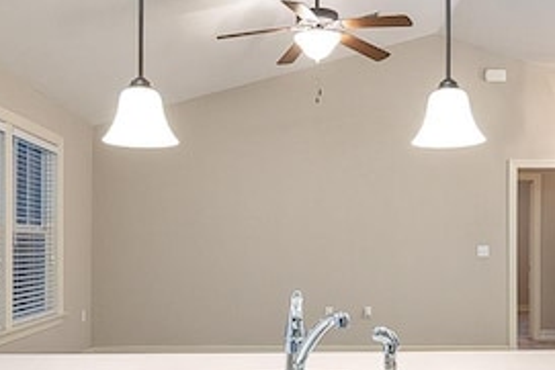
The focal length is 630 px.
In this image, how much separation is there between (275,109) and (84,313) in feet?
8.94

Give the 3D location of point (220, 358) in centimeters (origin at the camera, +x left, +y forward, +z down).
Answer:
(15, 165, 46)

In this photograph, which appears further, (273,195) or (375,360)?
(273,195)

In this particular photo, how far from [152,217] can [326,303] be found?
1935mm

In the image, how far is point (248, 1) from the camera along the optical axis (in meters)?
4.43

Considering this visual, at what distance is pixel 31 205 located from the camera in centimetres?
506

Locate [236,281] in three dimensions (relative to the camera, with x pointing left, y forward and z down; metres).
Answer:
(0.40, 6.27, 0.97)

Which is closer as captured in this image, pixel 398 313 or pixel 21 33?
pixel 21 33

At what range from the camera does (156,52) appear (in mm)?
4885

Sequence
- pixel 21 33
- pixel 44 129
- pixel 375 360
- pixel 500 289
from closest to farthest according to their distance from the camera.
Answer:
pixel 375 360, pixel 21 33, pixel 44 129, pixel 500 289

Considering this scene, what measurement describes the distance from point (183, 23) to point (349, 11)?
1.45 meters

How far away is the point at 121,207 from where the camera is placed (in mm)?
6375

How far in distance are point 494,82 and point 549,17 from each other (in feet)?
4.11

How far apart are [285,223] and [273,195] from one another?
31 centimetres

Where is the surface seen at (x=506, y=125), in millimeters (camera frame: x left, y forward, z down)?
(-2326, 6326, -589)

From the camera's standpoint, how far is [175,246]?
249 inches

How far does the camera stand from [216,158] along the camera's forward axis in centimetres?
636

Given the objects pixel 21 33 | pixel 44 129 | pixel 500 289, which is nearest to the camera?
pixel 21 33

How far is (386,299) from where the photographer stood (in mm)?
6215

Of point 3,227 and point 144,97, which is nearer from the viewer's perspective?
point 144,97

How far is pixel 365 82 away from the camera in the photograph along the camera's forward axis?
252 inches

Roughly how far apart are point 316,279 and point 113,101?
2.53 meters

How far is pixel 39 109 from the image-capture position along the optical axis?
5102 millimetres
